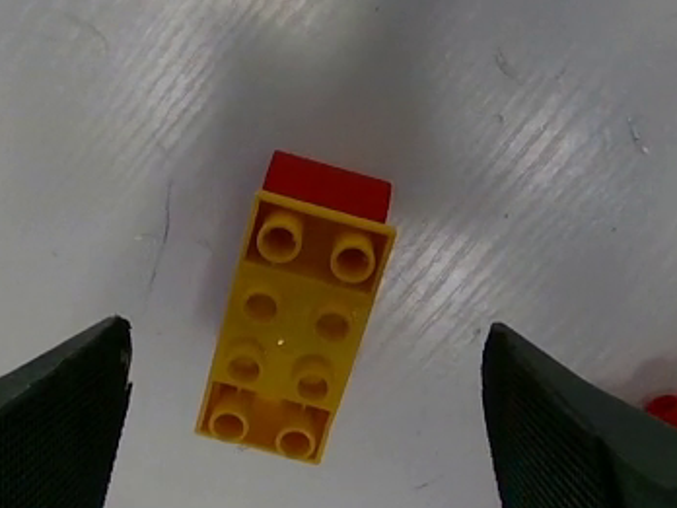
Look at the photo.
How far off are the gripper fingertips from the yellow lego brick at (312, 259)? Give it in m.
0.026 m
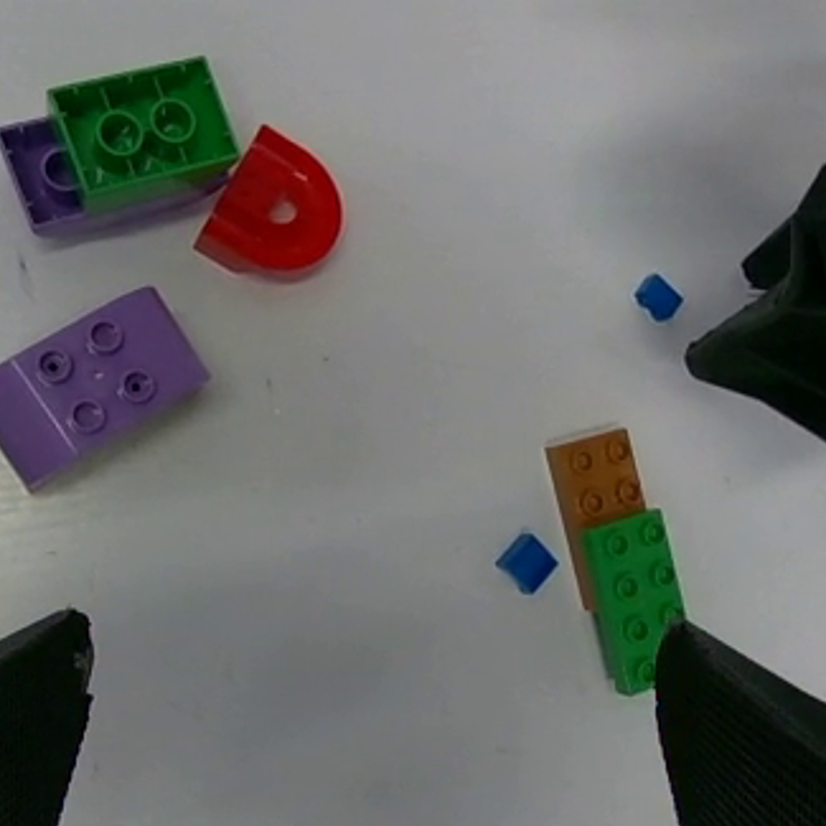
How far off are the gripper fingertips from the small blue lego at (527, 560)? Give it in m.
0.222 m
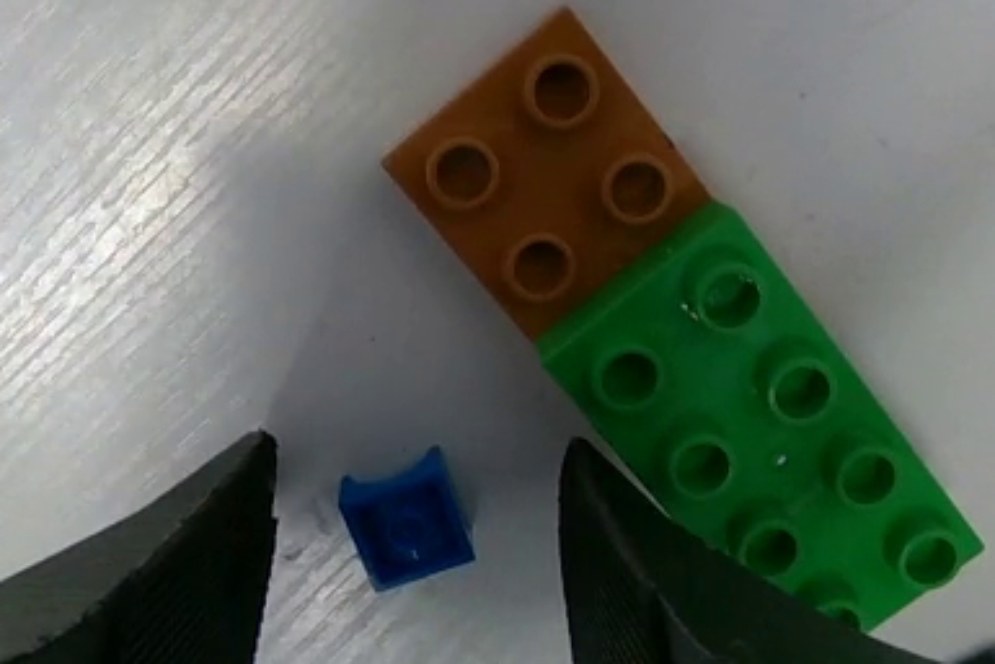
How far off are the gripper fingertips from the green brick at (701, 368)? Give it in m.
0.044 m
